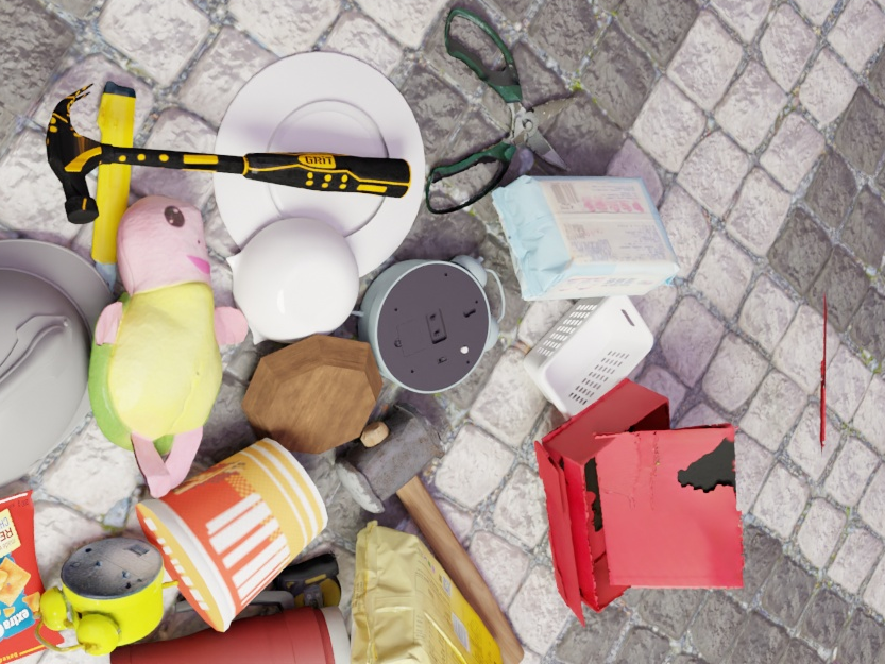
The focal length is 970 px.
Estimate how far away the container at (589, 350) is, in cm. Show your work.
Edge pixels: (544, 397), (635, 306)
Real size ~ 12.9 cm
Size in pixels = sqrt((635 - 544)**2 + (397 - 306)**2) = 129 px
Depth = focal length * real size / size in pixels = 970 * 12.9 / 129 = 97.0 cm
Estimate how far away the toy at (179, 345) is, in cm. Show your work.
Edge pixels: (198, 211), (140, 470)
Real size ~ 21.0 cm
Size in pixels = sqrt((198 - 140)**2 + (470 - 211)**2) = 265 px
Depth = focal length * real size / size in pixels = 970 * 21.0 / 265 = 76.9 cm
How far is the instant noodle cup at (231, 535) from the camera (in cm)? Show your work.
Edge pixels: (168, 574), (315, 485)
Real size ~ 14.5 cm
Size in pixels = sqrt((315 - 168)**2 + (574 - 485)**2) = 172 px
Depth = focal length * real size / size in pixels = 970 * 14.5 / 172 = 81.8 cm
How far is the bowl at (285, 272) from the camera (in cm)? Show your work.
Edge pixels: (231, 282), (359, 282)
Real size ~ 11.0 cm
Size in pixels = 359 - 231 = 128 px
Depth = focal length * real size / size in pixels = 970 * 11.0 / 128 = 83.4 cm
